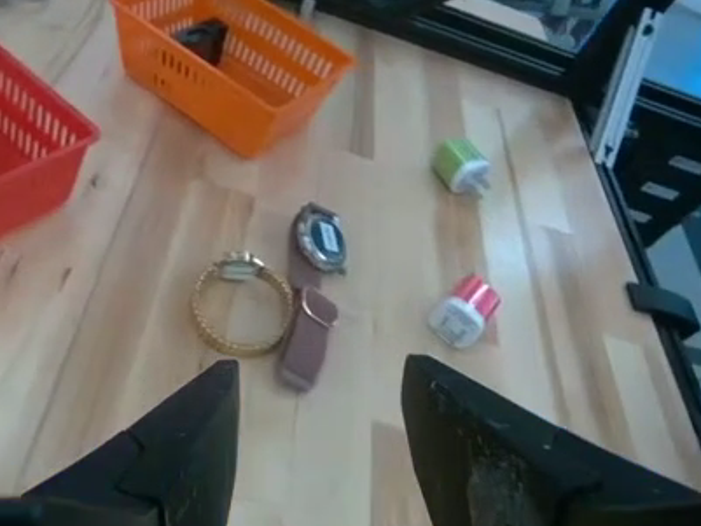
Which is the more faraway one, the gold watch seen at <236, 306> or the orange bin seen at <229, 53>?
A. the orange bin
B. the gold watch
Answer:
A.
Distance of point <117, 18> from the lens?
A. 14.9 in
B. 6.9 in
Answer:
A.
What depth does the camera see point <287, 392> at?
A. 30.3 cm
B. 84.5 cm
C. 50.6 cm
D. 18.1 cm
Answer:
A.
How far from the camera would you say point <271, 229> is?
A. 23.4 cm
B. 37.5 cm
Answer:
B.
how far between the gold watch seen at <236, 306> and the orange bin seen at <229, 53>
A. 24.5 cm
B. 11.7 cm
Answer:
A.
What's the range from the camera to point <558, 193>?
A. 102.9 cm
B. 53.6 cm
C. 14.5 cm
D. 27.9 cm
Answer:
B.
